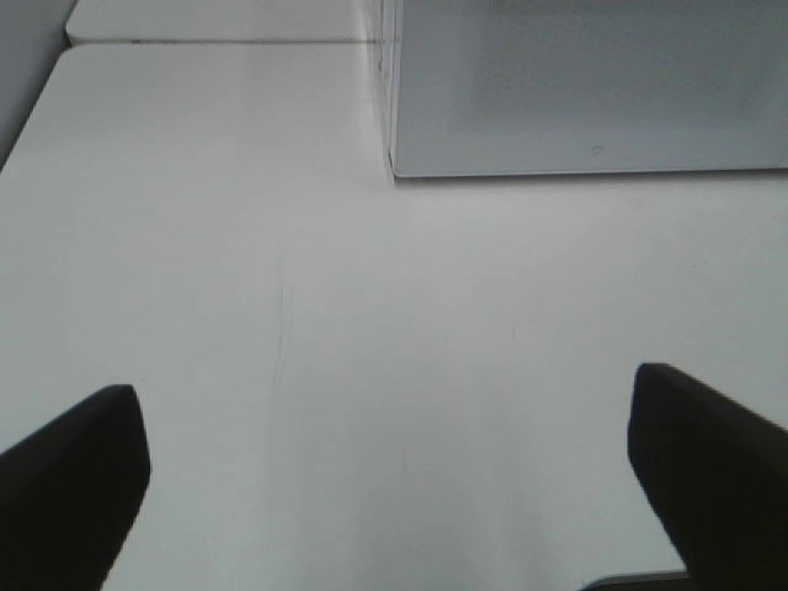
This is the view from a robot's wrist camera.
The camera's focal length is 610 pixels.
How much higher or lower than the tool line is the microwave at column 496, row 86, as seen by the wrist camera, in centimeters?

up 3.6

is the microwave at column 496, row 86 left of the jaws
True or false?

False

